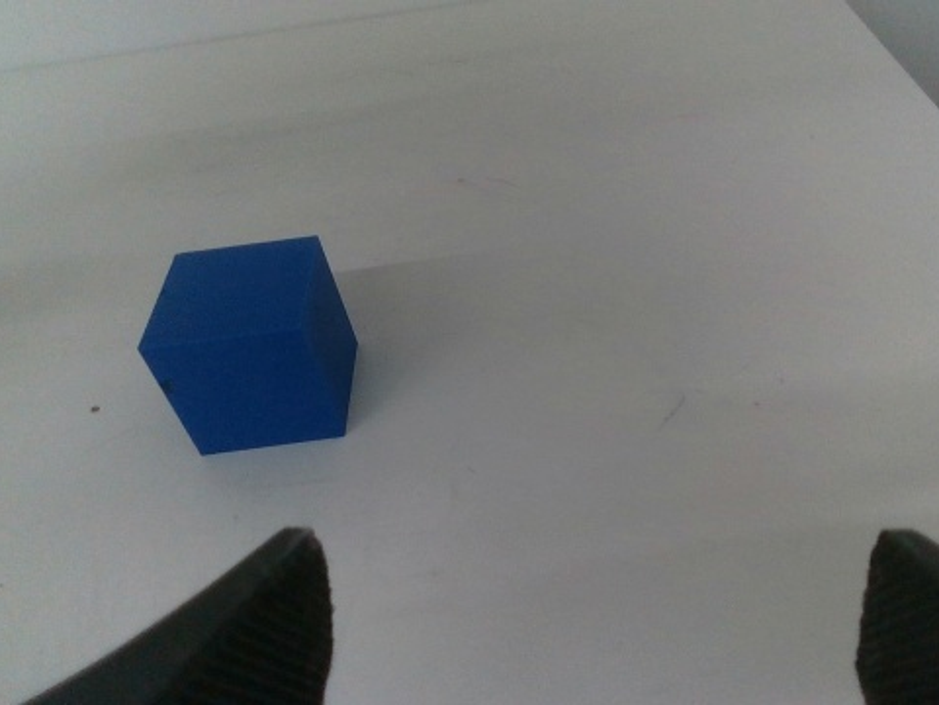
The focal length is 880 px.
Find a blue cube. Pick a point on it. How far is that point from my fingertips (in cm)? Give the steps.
Where the fingertips would meet: pixel (601, 586), depth ≈ 11.9 cm
Blue cube: pixel (249, 339), depth ≈ 27.5 cm
Ahead = object depth - fingertip depth = 27.5 - 11.9 = 15.6 cm
Right of the fingertips ≈ -10.1 cm
Down from the fingertips ≈ -3.5 cm
Total distance = √(ahead² + right² + down²) = √(15.6² + (-10.1)² + (-3.5)²) = 18.9 cm
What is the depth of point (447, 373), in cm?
32.9
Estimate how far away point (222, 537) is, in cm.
28.2
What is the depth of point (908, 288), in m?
0.340
